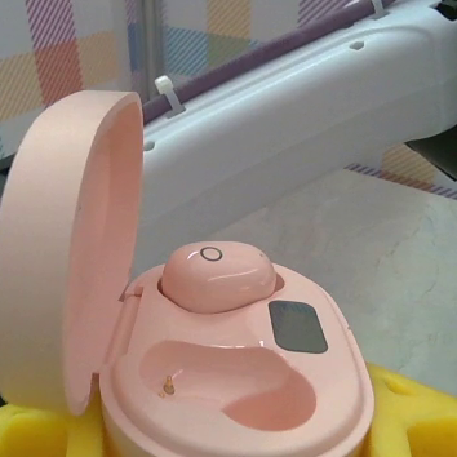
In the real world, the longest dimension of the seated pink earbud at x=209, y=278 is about two centimetres.
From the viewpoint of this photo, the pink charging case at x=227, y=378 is eight centimetres away.
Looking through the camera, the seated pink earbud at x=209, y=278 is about nine centimetres away.
